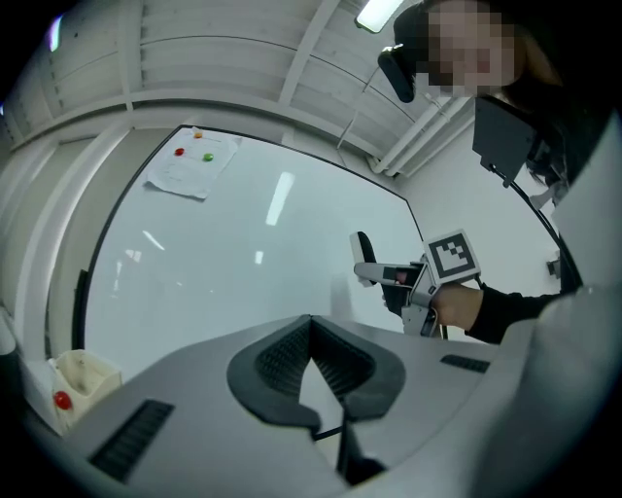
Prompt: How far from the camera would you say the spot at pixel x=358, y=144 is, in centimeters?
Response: About 137.8 cm from the camera.

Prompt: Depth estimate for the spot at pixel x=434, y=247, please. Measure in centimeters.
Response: 16.6 cm from the camera.

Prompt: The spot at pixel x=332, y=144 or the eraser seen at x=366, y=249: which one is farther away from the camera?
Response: Probably the spot at pixel x=332, y=144.

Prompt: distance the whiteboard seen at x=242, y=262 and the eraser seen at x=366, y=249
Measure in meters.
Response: It's about 0.260 m.

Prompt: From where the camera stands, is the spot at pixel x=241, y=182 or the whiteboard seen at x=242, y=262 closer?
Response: Should be the whiteboard seen at x=242, y=262.

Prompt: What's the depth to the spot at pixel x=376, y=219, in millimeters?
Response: I'd estimate 563 mm.

